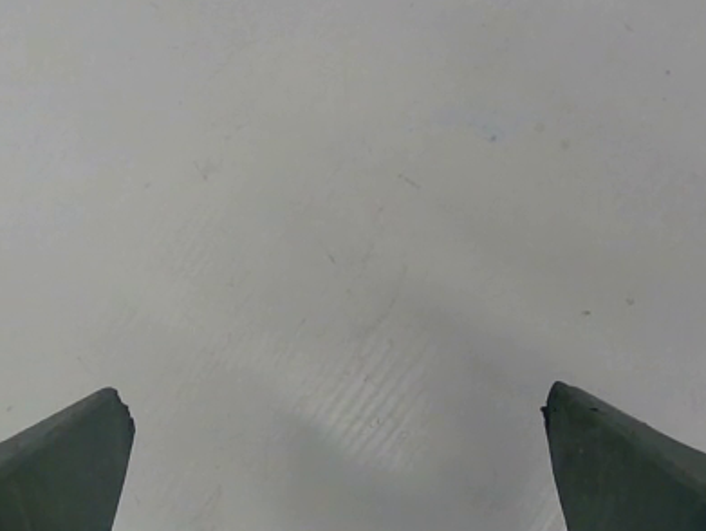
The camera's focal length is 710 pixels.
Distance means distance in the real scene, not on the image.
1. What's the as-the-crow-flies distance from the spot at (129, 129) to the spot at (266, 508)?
Approximately 169 mm
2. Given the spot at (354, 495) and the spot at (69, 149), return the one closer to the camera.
The spot at (354, 495)
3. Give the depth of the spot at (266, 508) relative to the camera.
Approximately 260 mm
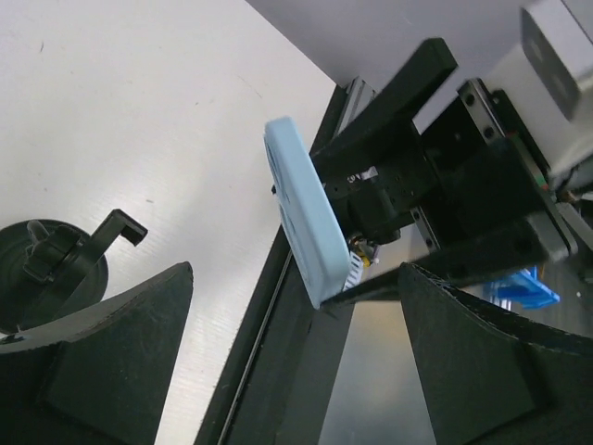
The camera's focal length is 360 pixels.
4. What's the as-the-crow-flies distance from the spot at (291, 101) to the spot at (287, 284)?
Approximately 294 mm
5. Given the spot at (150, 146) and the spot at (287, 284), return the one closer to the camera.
The spot at (150, 146)
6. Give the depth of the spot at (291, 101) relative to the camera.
Approximately 587 mm
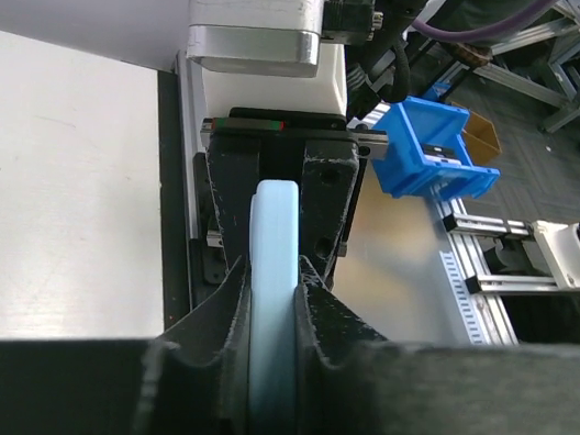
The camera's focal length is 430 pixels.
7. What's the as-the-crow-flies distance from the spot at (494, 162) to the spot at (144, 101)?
Approximately 3080 mm
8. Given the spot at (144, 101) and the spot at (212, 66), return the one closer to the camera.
The spot at (212, 66)
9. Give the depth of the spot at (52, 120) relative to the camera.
Approximately 531 mm
